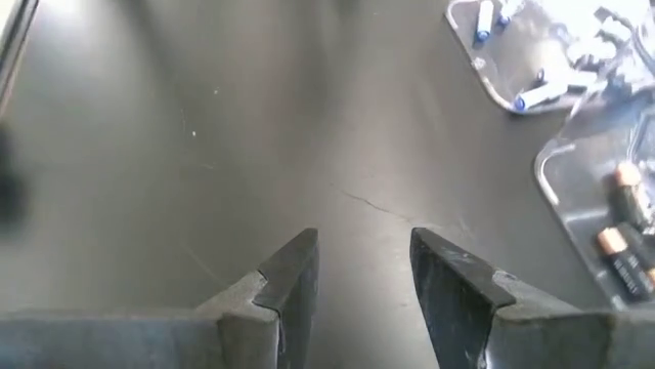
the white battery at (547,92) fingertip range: 24.6 cm
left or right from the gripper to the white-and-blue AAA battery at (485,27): Right
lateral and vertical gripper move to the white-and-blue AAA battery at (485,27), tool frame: Right by 13.4 cm, then up by 8.6 cm
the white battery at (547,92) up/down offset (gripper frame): Up by 3.3 cm
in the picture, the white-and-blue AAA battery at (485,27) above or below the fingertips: Above
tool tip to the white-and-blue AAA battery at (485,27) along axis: 24.1 cm
